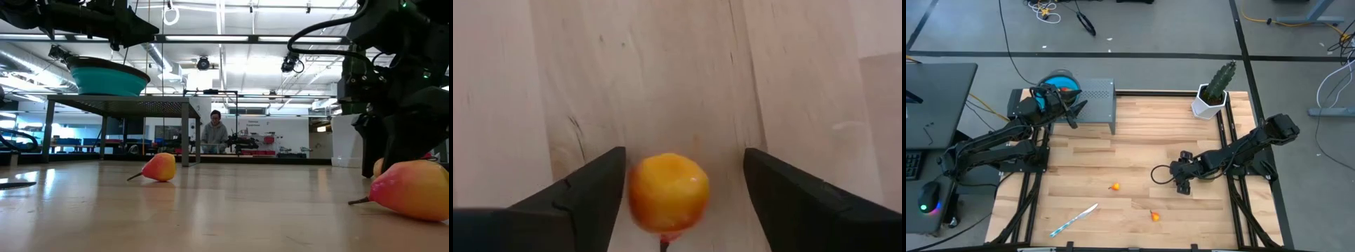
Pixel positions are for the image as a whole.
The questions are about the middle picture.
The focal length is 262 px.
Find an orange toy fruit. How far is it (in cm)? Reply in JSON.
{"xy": [667, 191], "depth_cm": 8.8}
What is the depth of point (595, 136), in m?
0.11
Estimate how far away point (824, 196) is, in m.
0.07
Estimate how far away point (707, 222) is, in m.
0.11
